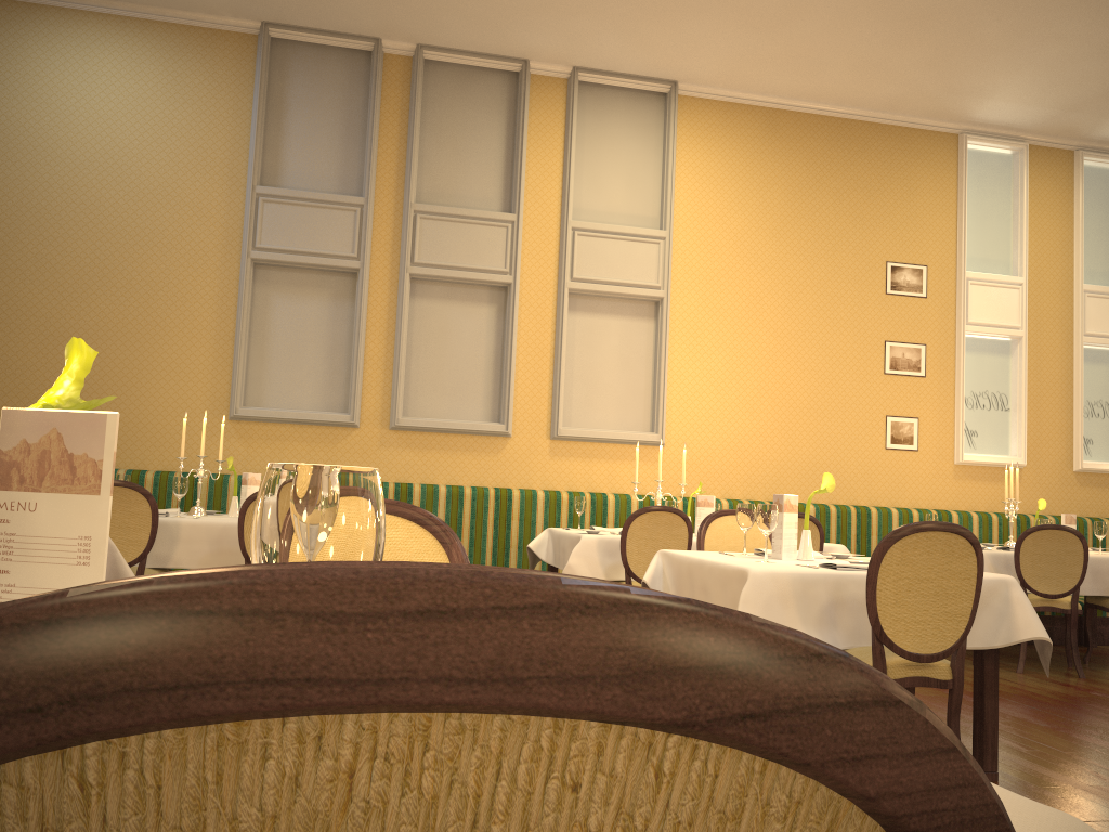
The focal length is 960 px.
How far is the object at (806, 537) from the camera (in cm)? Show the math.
Opposite edges: (827, 472), (801, 561)
Actual size ~ 39.0 cm
Apparent size = sqrt((827 - 801)**2 + (561 - 472)**2) = 93 px
Distance from the camera = focal length * actual size / apparent size = 960 * 39.0 / 93 = 402.6 cm
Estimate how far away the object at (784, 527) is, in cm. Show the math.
Opposite edges: (786, 493), (783, 560)
Actual size ~ 28.6 cm
Apparent size = sqrt((786 - 783)**2 + (560 - 493)**2) = 67 px
Distance from the camera = focal length * actual size / apparent size = 960 * 28.6 / 67 = 409.8 cm
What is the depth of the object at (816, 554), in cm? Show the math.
Opposite edges: (753, 552), (825, 557)
Actual size ~ 32.1 cm
Apparent size = sqrt((825 - 753)**2 + (557 - 552)**2) = 72 px
Distance from the camera = focal length * actual size / apparent size = 960 * 32.1 / 72 = 428.0 cm
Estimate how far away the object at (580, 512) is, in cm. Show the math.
Opposite edges: (581, 492), (581, 528)
Actual size ~ 25.1 cm
Apparent size = 528 - 492 = 36 px
Distance from the camera = focal length * actual size / apparent size = 960 * 25.1 / 36 = 669.3 cm
